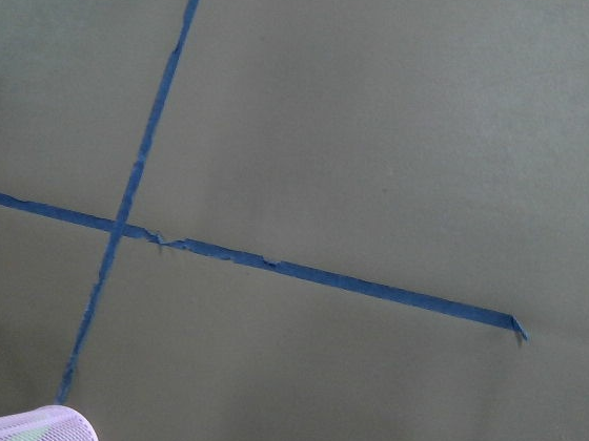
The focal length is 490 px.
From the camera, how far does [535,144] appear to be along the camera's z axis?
0.355 meters

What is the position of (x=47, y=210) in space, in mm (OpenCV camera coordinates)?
(-210, -8, 416)

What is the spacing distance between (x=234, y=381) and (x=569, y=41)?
360 mm

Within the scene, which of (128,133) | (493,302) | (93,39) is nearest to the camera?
(493,302)

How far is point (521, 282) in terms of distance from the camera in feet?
1.100

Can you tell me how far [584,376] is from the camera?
1.034 ft

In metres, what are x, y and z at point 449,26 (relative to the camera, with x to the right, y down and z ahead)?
(0.124, -0.155, 0.389)

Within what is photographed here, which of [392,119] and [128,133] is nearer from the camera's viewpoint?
[392,119]

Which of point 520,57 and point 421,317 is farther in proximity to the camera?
point 520,57

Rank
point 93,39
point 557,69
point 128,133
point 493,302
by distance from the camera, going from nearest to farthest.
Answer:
1. point 493,302
2. point 557,69
3. point 128,133
4. point 93,39

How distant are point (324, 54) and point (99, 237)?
239mm

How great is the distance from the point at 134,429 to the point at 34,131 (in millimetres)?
272

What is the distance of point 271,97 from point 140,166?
0.124m

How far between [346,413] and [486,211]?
0.573 ft

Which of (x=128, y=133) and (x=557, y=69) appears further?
(x=128, y=133)

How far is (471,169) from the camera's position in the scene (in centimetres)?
35.9

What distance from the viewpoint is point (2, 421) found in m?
0.314

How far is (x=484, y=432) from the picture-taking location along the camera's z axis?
31.8cm

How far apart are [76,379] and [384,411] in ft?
0.770

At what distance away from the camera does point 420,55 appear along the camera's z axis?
0.388 meters

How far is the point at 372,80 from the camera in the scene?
390mm

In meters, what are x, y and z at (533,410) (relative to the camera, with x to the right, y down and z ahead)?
(0.157, 0.125, 0.316)

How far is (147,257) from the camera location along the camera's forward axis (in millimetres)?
389
